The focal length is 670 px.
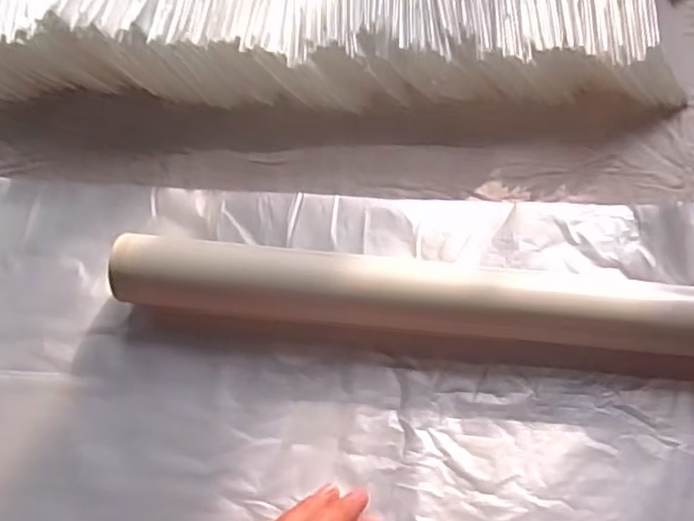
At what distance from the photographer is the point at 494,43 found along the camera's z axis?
0.416m

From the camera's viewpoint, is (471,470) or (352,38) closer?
(471,470)

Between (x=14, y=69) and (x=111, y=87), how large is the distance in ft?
0.184

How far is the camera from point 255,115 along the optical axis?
476mm

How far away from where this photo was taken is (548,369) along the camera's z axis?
1.231 feet

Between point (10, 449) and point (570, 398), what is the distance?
0.308m

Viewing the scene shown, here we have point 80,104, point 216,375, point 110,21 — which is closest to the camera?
point 216,375

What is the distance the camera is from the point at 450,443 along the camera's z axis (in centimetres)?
36.3

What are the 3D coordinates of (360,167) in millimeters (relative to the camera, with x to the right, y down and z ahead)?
(11, -60, 446)

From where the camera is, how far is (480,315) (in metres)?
0.377

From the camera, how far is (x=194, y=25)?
435 millimetres

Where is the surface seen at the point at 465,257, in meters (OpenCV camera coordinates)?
(0.074, -0.001, 0.410)

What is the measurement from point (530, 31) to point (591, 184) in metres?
0.105

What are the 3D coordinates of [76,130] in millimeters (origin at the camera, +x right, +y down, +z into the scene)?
(-176, -86, 483)

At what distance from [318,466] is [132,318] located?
14.3 centimetres

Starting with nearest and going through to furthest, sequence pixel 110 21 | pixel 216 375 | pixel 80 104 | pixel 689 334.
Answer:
pixel 689 334
pixel 216 375
pixel 110 21
pixel 80 104

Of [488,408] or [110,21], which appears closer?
[488,408]

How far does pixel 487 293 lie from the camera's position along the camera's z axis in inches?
14.69

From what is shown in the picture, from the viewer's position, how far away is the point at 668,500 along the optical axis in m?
0.336

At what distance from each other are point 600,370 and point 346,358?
149mm

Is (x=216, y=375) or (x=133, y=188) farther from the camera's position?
(x=133, y=188)

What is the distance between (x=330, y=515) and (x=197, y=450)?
0.087 m

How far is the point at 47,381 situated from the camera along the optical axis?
0.403m
